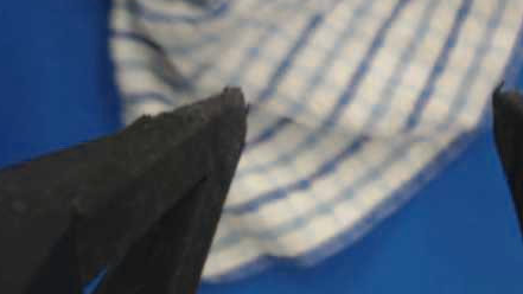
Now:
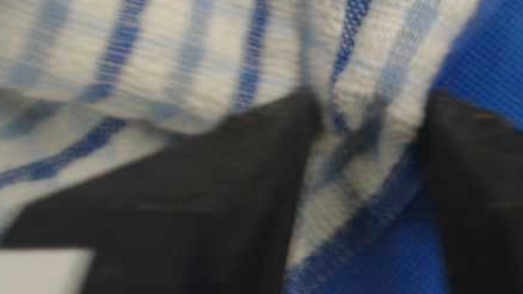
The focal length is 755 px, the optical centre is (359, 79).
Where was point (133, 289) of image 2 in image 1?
on the gripper
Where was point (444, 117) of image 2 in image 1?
on the gripper
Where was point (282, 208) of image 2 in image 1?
on the gripper
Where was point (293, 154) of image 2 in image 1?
on the gripper
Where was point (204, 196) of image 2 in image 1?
on the gripper
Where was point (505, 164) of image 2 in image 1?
on the gripper
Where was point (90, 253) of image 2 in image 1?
on the gripper
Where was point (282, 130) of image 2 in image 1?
on the gripper
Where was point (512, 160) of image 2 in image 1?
on the gripper
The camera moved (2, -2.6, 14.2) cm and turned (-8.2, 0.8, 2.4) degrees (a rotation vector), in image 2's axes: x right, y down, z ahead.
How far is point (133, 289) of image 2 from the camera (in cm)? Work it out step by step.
In image 1: it moves with the camera, so can't triangulate
Depth ≈ 7.9 cm
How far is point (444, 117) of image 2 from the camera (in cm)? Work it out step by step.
In image 1: it moves with the camera, so can't triangulate
Depth ≈ 13.7 cm
